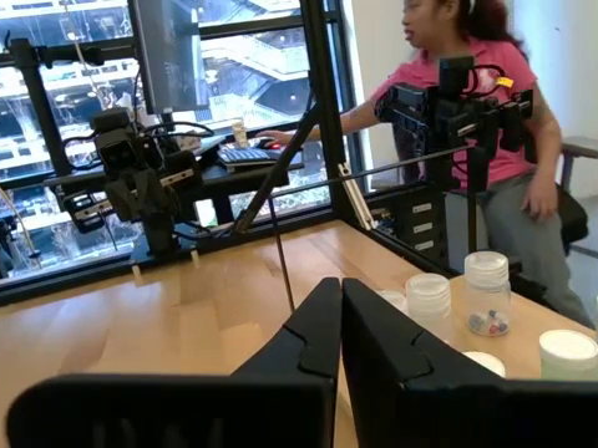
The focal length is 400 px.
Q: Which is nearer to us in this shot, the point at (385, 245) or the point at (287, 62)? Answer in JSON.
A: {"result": "point at (385, 245)"}
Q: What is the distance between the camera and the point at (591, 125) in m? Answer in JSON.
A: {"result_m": 2.68}
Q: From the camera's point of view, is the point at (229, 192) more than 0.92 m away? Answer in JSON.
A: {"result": true}
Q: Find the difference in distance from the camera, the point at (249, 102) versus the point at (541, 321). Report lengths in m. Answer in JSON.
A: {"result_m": 2.72}
